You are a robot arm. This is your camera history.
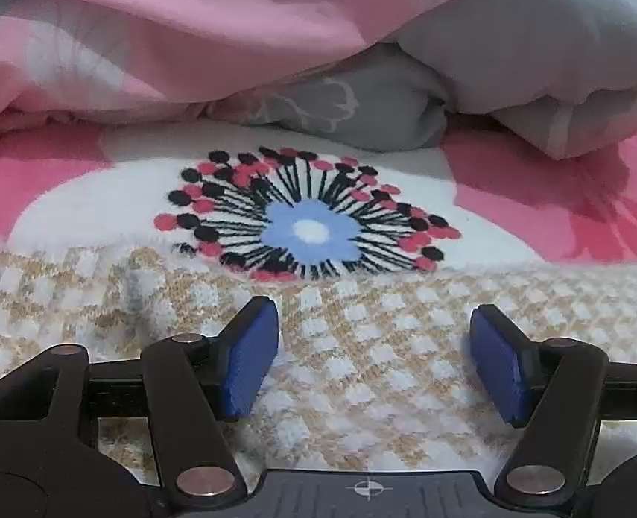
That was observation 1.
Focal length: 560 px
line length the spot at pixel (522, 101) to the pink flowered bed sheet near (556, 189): 61 mm
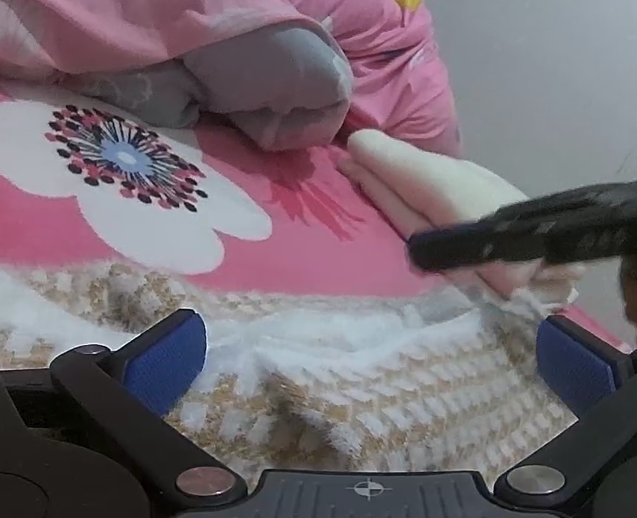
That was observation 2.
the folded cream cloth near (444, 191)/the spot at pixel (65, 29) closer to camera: The spot at pixel (65, 29)
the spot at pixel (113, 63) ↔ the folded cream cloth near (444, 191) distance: 368 mm
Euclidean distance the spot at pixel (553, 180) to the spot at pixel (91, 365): 1604 mm
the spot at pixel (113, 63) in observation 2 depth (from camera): 403 mm
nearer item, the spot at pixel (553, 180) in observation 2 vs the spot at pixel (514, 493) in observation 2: The spot at pixel (514, 493) in observation 2
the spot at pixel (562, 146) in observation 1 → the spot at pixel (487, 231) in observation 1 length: 101 mm
